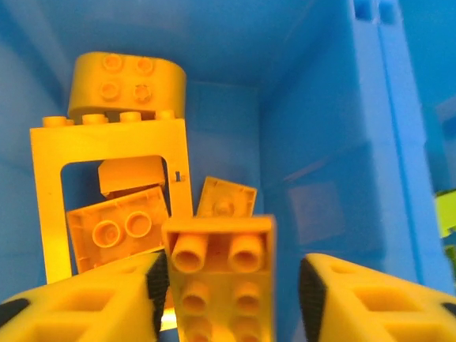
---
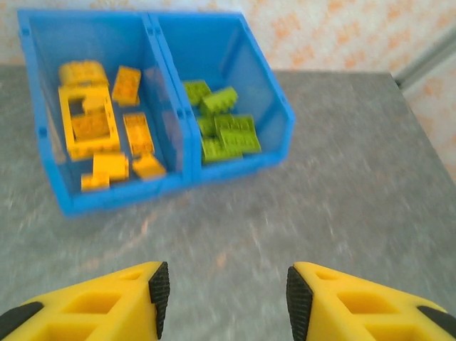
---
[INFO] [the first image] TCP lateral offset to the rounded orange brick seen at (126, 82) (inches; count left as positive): +2.2
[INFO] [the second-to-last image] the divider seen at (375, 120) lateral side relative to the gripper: right
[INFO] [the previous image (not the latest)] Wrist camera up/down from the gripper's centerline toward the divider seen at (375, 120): up
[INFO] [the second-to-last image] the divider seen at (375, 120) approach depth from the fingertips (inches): 1.1
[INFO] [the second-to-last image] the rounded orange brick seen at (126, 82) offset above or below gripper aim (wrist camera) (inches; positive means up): +1.4
